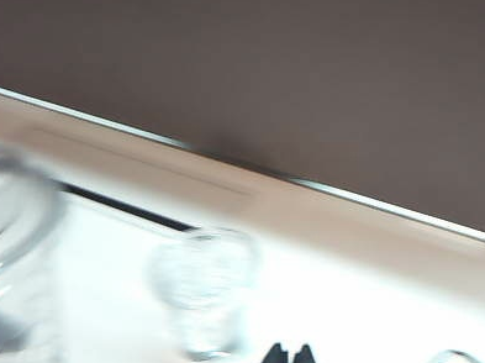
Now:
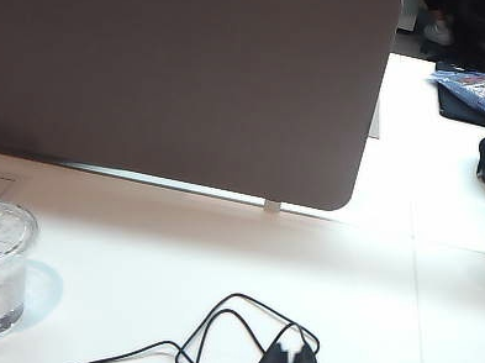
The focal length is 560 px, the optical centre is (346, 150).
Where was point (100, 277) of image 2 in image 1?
[317, 308]
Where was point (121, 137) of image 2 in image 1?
[345, 158]
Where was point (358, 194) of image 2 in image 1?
out of view
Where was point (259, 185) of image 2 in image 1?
out of view
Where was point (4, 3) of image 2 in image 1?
[243, 25]
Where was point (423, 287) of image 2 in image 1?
out of view
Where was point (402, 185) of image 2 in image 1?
out of view
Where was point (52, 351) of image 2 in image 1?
out of view
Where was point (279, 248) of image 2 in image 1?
out of view
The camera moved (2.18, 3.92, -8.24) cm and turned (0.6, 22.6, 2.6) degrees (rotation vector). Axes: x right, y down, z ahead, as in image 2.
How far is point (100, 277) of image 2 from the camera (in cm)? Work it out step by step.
Same point in image 1: (317, 308)
Lens distortion: small
Without the rotation = (317, 308) rotated by (-0.6, -22.6, -2.6) degrees = (86, 338)
Parallax in y = 338 - 277 = 61 px
Pixels from centre = 338 - 150 = 188 px
Depth = (focal length × move down - pixels from centre × move ahead) / parallax = (560 × 3.92 - 188 × (-8.24)) / 61 = (2195.2 - (-1549.12)) / 61 = 3744.32 / 61 = 61.4 cm
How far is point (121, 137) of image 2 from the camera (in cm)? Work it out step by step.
Same point in image 1: (345, 158)
Lens distortion: small
Without the rotation = (345, 158) rotated by (-0.6, -22.6, -2.6) degrees = (112, 170)
Parallax in y = 170 - 137 = 33 px
Pixels from centre = 170 - 150 = 20 px
Depth = (focal length × move down - pixels from centre × move ahead) / parallax = (560 × 3.92 - 20 × (-8.24)) / 33 = (2195.2 - (-164.8)) / 33 = 2360 / 33 = 71.5 cm
